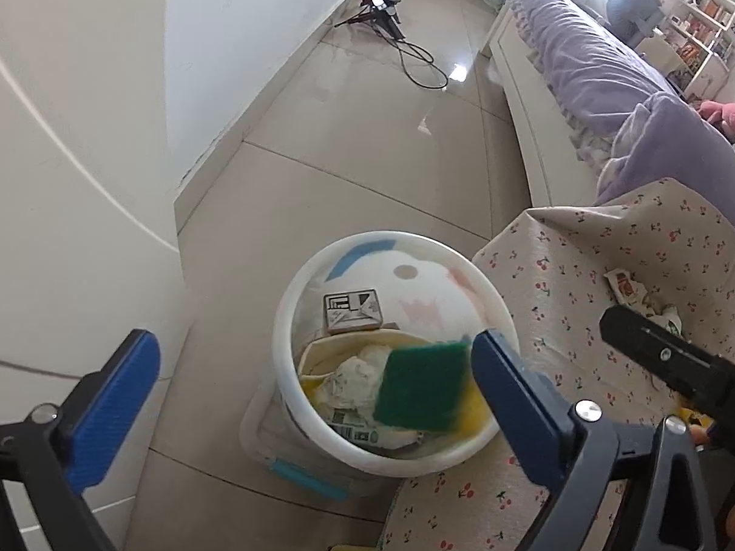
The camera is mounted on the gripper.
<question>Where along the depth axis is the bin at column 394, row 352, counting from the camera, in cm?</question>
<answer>approx. 26 cm</answer>
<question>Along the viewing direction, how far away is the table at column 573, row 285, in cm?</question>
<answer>approx. 30 cm</answer>
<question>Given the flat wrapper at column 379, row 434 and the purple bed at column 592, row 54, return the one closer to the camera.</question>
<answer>the flat wrapper</answer>
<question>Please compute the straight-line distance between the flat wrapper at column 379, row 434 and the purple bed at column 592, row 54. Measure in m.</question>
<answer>approx. 0.85 m</answer>
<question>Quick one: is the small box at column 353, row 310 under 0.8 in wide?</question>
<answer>nope</answer>
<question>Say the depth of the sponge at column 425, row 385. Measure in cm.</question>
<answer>approx. 23 cm</answer>
